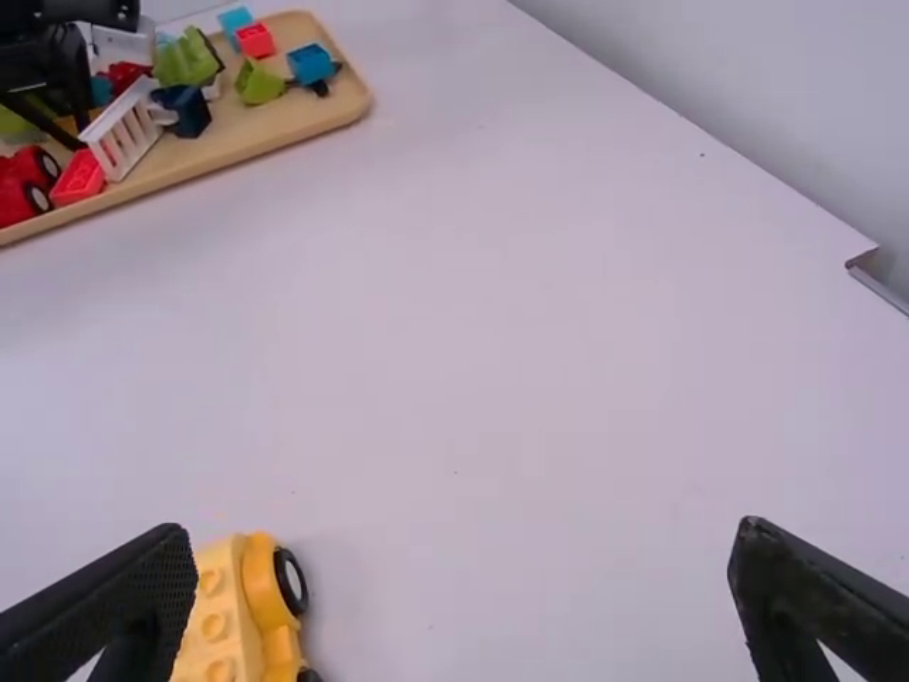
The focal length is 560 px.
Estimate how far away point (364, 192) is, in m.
0.41
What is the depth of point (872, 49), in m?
0.30
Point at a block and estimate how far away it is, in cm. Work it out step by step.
Location: (80, 181)
Edge pixels: (67, 205), (96, 159)
Size in the image = sqrt((96 - 67)^2 + (205 - 159)^2) = 54 px
Physical size ≈ 4.5 cm
Distance from the camera = focal length * physical size / size in the image = 560 * 4.5 / 54 = 46.7 cm
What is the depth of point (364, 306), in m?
0.34
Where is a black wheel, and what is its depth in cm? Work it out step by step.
Location: (291, 581)
Edge pixels: (282, 548), (300, 613)
Size in the image = sqrt((300 - 282)^2 + (613 - 548)^2) = 67 px
Physical size ≈ 2.6 cm
Distance from the camera = focal length * physical size / size in the image = 560 * 2.6 / 67 = 21.7 cm
